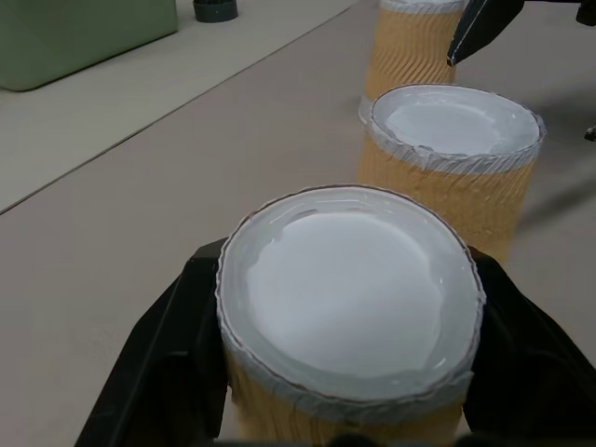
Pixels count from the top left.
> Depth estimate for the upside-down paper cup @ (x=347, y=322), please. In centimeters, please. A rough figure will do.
6 centimeters.
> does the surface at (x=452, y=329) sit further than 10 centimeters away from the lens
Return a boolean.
False
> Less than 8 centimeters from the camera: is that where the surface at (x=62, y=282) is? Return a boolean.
False
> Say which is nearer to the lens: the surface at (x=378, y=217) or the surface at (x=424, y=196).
The surface at (x=378, y=217).
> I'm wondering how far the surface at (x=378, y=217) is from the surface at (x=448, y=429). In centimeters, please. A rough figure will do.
4 centimeters.
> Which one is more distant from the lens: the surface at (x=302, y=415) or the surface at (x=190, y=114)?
The surface at (x=190, y=114).
